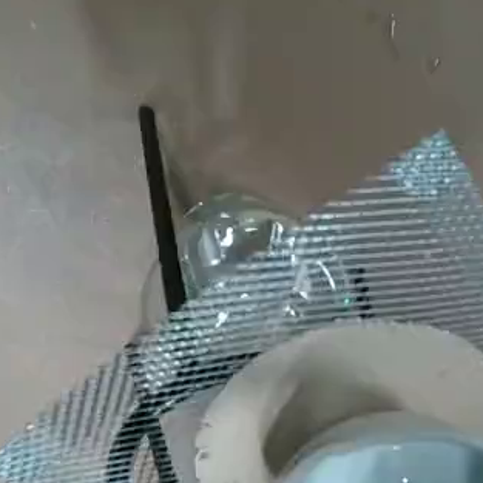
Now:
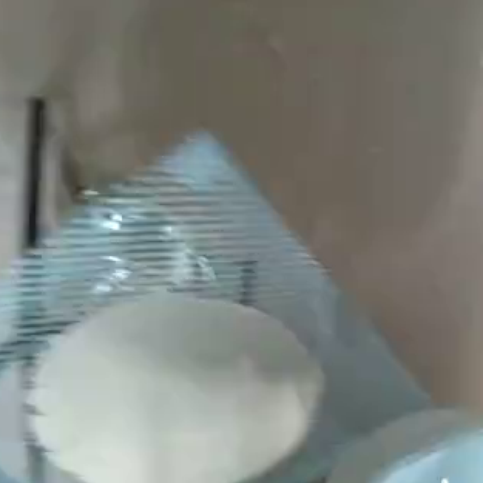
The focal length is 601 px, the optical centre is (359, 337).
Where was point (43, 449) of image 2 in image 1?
out of view
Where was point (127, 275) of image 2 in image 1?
[306, 301]
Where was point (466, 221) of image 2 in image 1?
out of view
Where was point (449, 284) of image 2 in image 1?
out of view
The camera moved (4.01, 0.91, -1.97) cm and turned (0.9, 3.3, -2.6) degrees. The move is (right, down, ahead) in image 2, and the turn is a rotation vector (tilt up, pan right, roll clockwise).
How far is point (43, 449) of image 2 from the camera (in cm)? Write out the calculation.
Match in image 1: out of view, so can't triangulate
Estimated depth ~ 17.7 cm
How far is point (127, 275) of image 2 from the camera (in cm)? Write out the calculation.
Match in image 1: (306, 301)
Lens distortion: small
With the camera's turn undone = (306, 301) rotated by (-0.9, -3.3, 2.6) degrees = (272, 307)
Disparity in x = 272 - 127 = 145 px
Pixels from centre = 272 - 359 = -87 px
Depth = (focal length * move right - pixels from centre * move ahead) / disparity = (601 * 4.01 - (-87) * (-1.97)) / 145 = (2410.01 - 171.39) / 145 = 2238.62 / 145 = 15.4 cm
